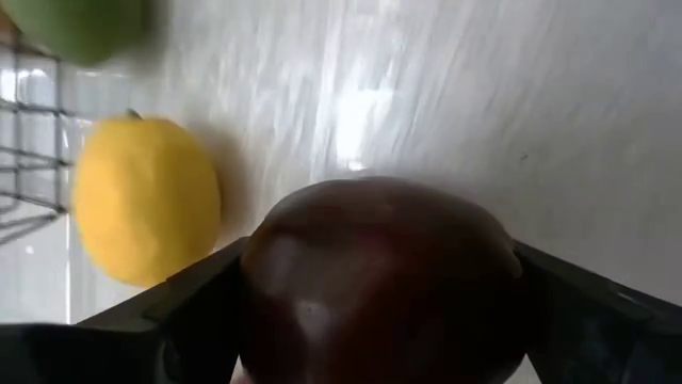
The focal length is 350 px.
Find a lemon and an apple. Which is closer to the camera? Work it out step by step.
Lemon: pixel (144, 203), depth ≈ 11.2 cm
Apple: pixel (378, 282), depth ≈ 6.9 cm
Depths: 6.9 < 11.2
Answer: apple
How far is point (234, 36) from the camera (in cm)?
14.7
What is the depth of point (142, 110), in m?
0.162
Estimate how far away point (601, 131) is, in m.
0.120
